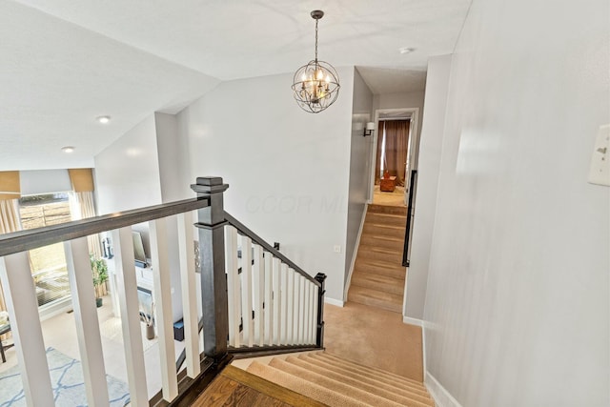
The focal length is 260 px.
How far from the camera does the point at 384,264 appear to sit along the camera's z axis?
4555mm

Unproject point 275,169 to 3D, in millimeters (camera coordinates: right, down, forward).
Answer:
(-456, -538, 4133)

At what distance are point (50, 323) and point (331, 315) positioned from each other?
6.18 metres

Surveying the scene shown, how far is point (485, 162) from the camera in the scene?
1.40 metres

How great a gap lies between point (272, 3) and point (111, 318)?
283 inches

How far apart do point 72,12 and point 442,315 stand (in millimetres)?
4113

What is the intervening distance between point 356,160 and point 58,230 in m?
3.81

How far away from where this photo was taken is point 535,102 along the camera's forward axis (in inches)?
35.8

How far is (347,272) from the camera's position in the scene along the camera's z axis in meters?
4.20

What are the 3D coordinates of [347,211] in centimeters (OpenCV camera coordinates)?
(62, 11, 384)

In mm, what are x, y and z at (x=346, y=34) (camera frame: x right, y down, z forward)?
(415, -1689, 2637)

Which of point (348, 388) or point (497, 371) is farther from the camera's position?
point (348, 388)

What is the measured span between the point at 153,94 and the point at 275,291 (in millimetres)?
3733

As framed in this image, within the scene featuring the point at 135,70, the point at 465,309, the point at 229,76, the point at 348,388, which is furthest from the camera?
the point at 229,76

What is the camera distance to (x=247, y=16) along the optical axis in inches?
90.4

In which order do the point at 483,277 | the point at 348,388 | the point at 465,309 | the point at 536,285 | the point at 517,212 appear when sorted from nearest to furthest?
the point at 536,285 → the point at 517,212 → the point at 483,277 → the point at 465,309 → the point at 348,388

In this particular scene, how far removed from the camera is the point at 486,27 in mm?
1569

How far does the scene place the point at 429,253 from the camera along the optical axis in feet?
11.4

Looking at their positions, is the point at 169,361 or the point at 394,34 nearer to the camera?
the point at 169,361

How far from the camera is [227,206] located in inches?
183

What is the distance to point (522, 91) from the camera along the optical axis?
1012 millimetres

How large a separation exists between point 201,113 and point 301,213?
2480 mm

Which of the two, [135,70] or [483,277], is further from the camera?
[135,70]
